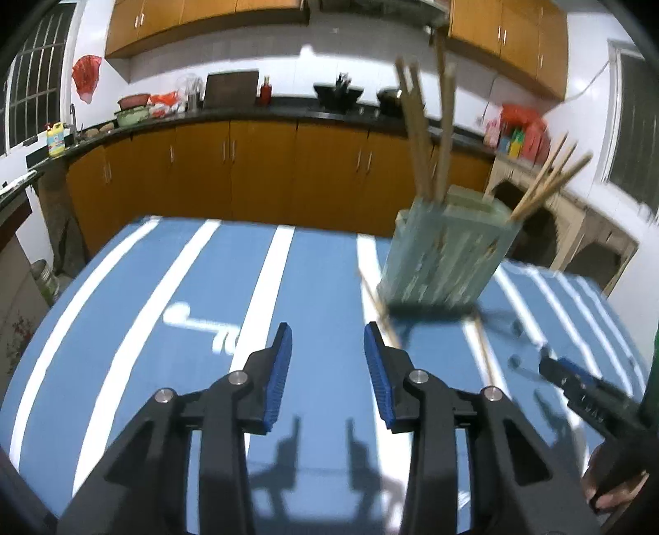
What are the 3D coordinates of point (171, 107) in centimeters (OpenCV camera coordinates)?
(-123.5, -126.6, 139.2)

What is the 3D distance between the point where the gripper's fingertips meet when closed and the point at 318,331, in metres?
0.135

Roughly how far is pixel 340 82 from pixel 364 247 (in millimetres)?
1294

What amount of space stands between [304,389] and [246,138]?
1.366 metres

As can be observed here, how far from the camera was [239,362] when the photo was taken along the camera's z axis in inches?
8.54

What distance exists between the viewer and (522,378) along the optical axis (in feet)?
0.720

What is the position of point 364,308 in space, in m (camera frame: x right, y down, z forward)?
(0.043, 0.048, 0.296)

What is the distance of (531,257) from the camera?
108.8cm

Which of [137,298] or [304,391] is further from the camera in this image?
[137,298]

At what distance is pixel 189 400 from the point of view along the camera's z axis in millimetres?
68

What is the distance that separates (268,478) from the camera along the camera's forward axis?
13.6 cm

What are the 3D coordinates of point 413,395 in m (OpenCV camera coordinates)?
(0.027, 0.041, 0.071)

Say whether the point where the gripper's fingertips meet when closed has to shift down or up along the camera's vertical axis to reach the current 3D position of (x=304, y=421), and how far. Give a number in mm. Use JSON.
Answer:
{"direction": "down", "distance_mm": 92}

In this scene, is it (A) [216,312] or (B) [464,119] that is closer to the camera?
(A) [216,312]

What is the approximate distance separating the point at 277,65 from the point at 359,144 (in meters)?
0.970

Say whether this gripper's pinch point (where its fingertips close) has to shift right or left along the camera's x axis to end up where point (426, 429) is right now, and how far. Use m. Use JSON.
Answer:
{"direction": "right", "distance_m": 0.027}

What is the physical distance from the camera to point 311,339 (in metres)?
0.251

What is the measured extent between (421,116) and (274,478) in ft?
0.945

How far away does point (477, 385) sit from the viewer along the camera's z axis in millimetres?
217

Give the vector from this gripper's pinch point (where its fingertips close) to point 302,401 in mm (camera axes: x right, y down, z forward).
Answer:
(-23, 80, 65)

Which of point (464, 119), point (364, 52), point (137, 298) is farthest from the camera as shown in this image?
point (464, 119)

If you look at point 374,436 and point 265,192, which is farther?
point 265,192

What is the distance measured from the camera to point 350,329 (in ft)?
0.882

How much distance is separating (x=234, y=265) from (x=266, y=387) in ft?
0.912

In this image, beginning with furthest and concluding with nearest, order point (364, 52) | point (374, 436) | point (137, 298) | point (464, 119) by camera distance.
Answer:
1. point (464, 119)
2. point (364, 52)
3. point (137, 298)
4. point (374, 436)

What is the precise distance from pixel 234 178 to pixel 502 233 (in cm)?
144.0

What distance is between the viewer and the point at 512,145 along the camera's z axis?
4.624 feet
